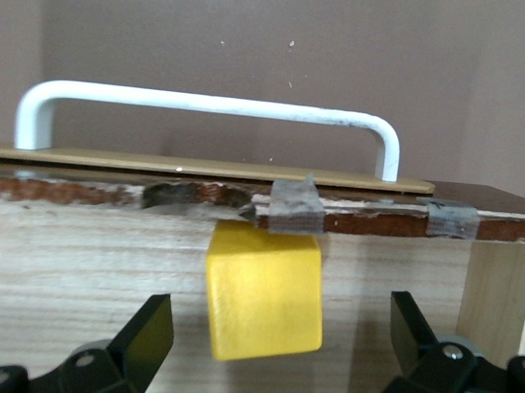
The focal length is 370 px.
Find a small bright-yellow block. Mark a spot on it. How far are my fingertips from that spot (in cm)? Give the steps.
Where the fingertips would meet: at (282, 299), depth ≈ 16.4 cm
Small bright-yellow block: at (264, 290), depth ≈ 15.5 cm
Forward = object depth - fingertip depth = 15.5 - 16.4 = -0.9 cm
Right of the fingertips ≈ -0.7 cm
Down from the fingertips ≈ -0.7 cm
Distance = √(forward² + right² + down²) = √((-0.9)² + (-0.7)² + (-0.7)²) = 1.3 cm
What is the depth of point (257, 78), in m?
0.30
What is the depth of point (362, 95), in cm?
31.5
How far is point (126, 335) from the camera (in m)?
0.12
